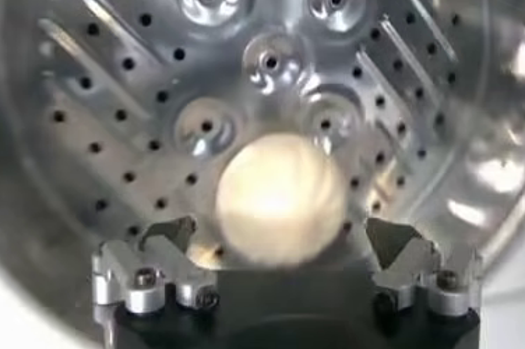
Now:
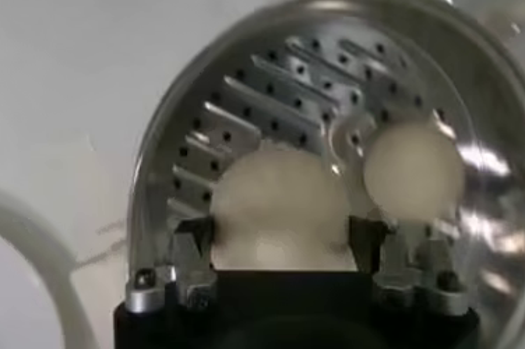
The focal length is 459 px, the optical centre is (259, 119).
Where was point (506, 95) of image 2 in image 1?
out of view
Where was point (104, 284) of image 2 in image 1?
out of view
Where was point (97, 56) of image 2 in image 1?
out of view
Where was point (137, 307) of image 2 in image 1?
on the gripper
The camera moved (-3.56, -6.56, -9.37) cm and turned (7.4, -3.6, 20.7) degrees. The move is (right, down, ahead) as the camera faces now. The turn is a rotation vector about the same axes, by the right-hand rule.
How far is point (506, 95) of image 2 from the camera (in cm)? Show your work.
In image 1: out of view, so can't triangulate
Estimated depth ≈ 32.7 cm
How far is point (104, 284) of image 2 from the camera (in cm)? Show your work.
In image 1: out of view, so can't triangulate
Estimated depth ≈ 45.6 cm
